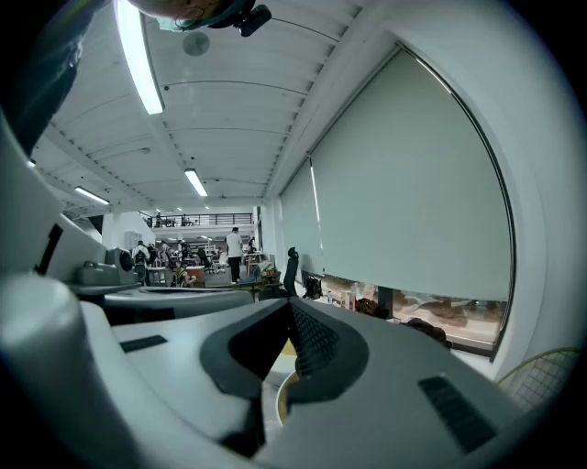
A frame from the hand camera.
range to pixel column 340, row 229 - 56.4 in
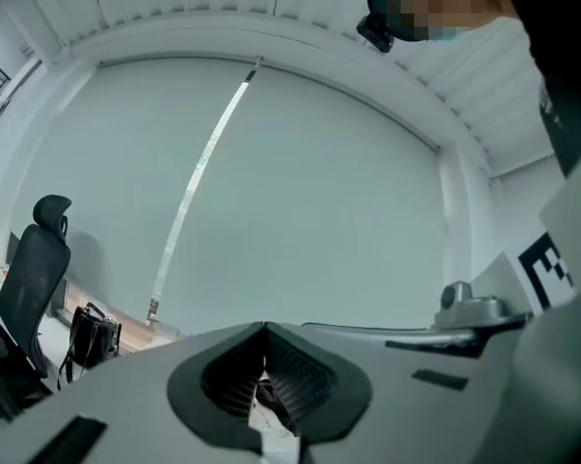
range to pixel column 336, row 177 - 35.4 in
